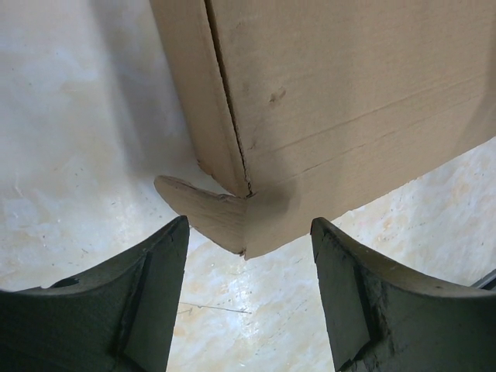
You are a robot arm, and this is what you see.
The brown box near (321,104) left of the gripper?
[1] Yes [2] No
2
